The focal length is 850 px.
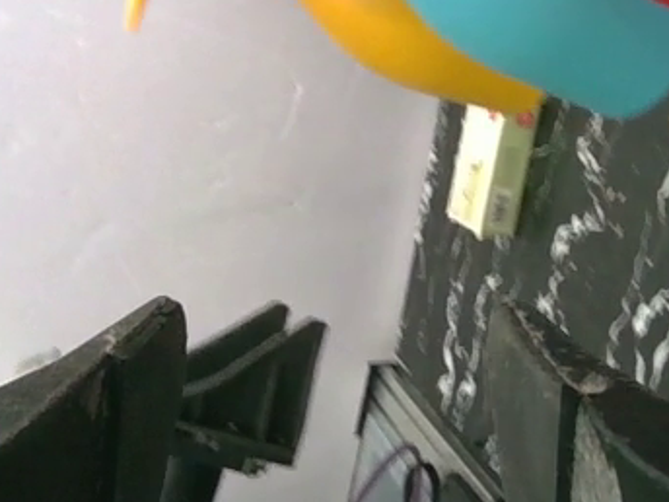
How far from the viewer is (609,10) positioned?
0.807ft

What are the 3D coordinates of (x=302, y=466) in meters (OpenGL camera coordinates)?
(-0.035, -0.242, -0.966)

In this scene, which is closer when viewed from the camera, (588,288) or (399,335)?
(588,288)

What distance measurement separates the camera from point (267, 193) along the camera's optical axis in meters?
0.845

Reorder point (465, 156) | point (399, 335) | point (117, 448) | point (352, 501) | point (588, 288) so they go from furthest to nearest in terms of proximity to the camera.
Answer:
point (352, 501), point (399, 335), point (465, 156), point (588, 288), point (117, 448)

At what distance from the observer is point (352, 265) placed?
89.5 centimetres

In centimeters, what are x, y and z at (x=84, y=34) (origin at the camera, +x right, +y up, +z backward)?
(-22.1, 19.3, -75.1)

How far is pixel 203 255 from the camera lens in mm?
846

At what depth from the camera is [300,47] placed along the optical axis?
0.807 meters

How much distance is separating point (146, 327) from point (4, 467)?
0.161 feet

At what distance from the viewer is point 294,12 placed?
796mm

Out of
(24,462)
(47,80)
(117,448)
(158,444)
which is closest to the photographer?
(24,462)

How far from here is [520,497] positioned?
0.116 meters

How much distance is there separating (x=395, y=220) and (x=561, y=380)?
0.796 metres

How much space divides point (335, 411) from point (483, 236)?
0.313 m

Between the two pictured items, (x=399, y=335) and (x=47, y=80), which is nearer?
(x=47, y=80)

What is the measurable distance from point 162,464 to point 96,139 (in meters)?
0.693

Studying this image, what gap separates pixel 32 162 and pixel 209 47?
0.627 feet

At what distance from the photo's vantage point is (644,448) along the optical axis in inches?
3.08

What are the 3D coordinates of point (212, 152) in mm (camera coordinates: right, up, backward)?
(-116, 95, -817)

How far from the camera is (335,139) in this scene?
2.777 feet

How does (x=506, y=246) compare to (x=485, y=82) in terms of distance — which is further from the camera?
(x=506, y=246)

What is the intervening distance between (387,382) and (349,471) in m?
0.140
